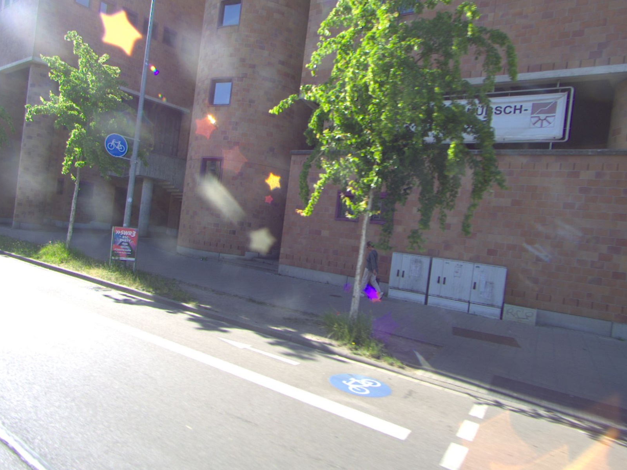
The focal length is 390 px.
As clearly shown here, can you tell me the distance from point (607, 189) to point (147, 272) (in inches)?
498

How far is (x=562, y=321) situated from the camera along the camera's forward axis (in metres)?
10.2

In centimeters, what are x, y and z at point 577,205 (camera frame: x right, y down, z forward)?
(685, -73, 1019)

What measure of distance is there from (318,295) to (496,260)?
16.8 feet

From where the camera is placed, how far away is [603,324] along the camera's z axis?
9.76 metres

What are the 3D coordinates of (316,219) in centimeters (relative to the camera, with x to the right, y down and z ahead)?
(8, -53, 1389)

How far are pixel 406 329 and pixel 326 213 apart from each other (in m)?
6.51

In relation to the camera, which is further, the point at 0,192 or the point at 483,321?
the point at 0,192

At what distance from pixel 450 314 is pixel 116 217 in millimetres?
23548

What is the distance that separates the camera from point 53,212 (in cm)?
2483

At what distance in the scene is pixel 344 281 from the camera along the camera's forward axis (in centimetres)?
1320

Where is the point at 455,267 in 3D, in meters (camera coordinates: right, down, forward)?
(4.06, 0.89, 11.09)

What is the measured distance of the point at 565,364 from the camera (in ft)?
22.1

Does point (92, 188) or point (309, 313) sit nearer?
point (309, 313)

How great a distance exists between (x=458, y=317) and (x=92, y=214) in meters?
23.8

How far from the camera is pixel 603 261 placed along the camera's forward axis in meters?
9.84

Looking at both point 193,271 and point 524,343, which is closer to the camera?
point 524,343

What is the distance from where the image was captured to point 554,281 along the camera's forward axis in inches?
406

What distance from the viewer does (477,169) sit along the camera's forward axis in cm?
697

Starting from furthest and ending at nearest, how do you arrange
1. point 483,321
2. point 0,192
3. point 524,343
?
point 0,192 > point 483,321 > point 524,343

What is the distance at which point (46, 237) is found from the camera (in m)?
18.2

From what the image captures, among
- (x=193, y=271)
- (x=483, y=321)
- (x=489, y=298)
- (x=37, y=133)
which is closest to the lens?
(x=483, y=321)

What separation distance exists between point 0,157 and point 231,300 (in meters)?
21.9
